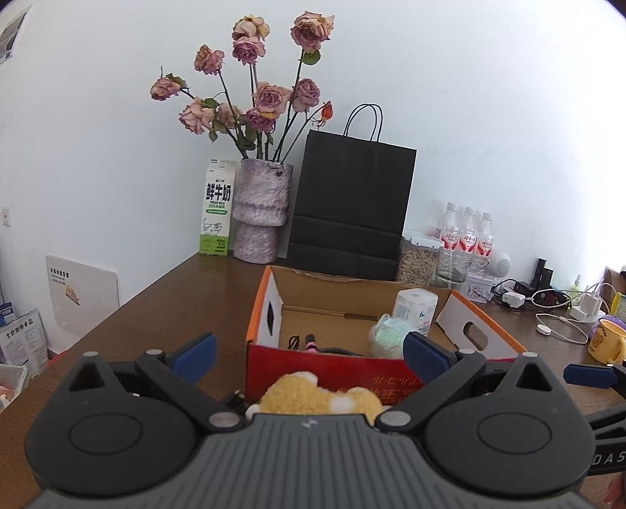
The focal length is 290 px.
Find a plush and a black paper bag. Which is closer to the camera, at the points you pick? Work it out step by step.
Plush: pixel (294, 394), depth ≈ 20.5 cm
Black paper bag: pixel (355, 184), depth ≈ 62.6 cm
Compare the depths: 20.5 < 62.6
Closer: plush
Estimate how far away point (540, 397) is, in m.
0.053
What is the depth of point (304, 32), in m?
0.381
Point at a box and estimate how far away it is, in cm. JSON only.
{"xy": [220, 174], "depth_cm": 64.1}
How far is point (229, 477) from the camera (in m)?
0.040
